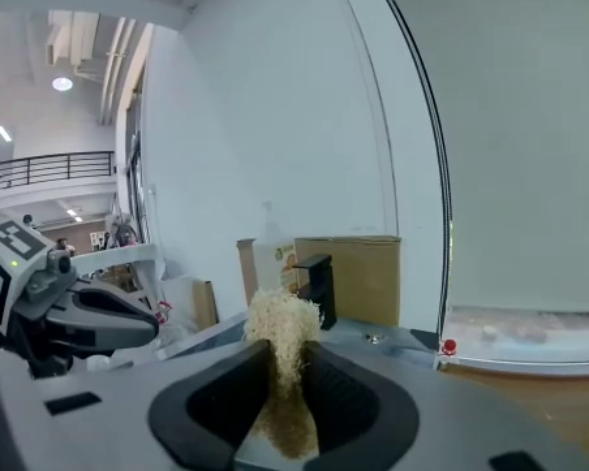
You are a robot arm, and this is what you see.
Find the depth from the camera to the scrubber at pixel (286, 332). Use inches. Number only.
3.7
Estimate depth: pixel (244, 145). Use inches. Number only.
28.4
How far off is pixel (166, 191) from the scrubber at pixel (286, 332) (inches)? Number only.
65.4
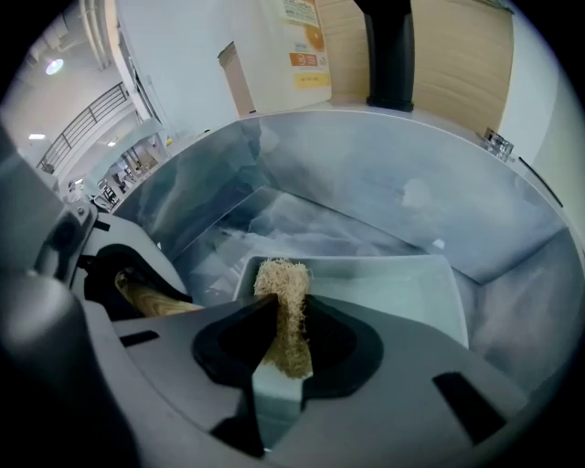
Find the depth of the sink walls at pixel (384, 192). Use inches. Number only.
4.9
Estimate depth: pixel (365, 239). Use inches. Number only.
6.5
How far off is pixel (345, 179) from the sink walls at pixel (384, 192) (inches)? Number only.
1.8
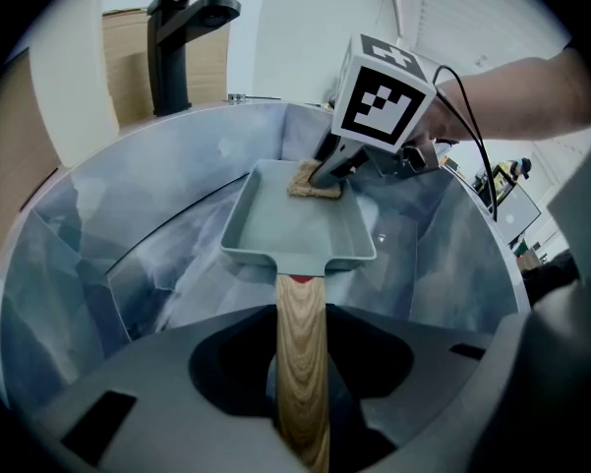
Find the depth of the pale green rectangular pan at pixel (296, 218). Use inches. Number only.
8.5
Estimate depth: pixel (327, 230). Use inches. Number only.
8.3
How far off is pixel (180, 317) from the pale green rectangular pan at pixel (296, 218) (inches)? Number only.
7.4
